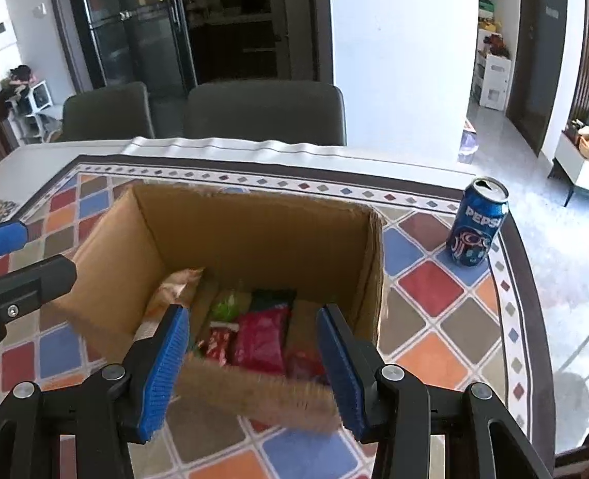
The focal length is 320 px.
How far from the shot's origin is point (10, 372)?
26.4cm

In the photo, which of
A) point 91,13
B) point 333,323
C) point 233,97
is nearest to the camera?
point 333,323

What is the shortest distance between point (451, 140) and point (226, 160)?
1127 millimetres

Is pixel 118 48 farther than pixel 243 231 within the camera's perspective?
Yes

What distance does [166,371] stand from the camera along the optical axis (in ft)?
0.268

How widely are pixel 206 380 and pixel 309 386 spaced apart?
74 millimetres

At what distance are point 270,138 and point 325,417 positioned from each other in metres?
0.587

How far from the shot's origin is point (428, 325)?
0.333 m

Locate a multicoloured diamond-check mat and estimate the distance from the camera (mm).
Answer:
(443, 283), 374 mm

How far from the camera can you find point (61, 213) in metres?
0.500

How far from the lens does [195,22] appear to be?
2.774 m

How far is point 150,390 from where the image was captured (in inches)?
2.70

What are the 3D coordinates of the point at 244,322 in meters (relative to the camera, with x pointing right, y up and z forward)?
(-0.050, -0.085, 0.314)

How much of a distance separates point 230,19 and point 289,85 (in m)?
2.874

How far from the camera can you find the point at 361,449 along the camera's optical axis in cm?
24.2

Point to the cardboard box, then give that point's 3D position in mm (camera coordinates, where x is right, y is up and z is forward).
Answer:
[247, 226], at (-42, 12, 282)

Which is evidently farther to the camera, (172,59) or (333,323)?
(172,59)

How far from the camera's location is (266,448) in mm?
246

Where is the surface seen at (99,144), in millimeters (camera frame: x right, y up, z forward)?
(-522, 258, 718)
